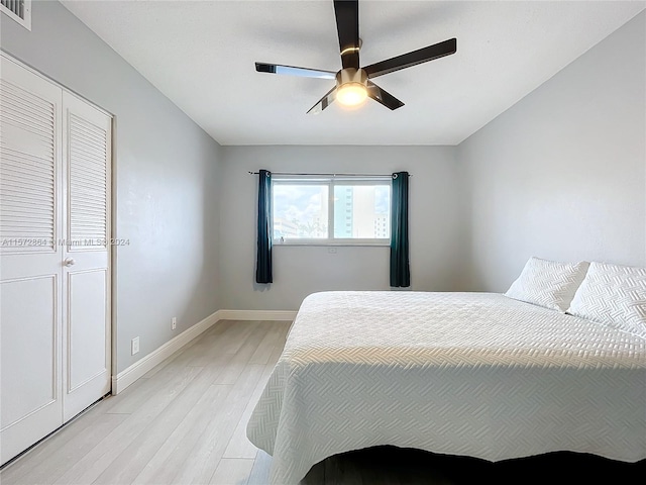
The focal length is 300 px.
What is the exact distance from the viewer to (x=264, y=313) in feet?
13.5

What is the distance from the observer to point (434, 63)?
2.20m

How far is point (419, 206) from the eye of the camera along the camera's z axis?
161 inches

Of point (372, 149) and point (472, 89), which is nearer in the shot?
point (472, 89)

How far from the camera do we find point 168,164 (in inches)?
111

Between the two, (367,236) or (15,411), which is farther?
(367,236)

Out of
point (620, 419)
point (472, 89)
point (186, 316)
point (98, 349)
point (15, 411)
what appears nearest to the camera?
point (620, 419)

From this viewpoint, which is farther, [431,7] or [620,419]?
[431,7]

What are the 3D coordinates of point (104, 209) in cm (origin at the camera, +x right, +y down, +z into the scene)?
(-150, -23, 208)

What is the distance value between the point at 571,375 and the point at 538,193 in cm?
190

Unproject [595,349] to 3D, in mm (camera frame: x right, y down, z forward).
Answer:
(1127, 441, 1251)

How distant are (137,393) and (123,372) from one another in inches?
7.9

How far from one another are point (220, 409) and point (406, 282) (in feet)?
9.12

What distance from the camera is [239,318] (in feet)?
13.5

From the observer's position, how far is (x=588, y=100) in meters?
2.06

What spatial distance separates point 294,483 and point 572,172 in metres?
2.64

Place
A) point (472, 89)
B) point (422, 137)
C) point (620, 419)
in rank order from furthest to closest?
point (422, 137)
point (472, 89)
point (620, 419)

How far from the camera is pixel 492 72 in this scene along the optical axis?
7.61 ft

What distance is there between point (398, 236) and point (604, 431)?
294 cm

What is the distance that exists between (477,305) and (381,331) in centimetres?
99

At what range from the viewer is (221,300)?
4.14 m

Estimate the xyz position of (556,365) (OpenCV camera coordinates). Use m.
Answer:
(0.92, 0.48, 1.18)

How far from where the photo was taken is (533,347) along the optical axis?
1282mm
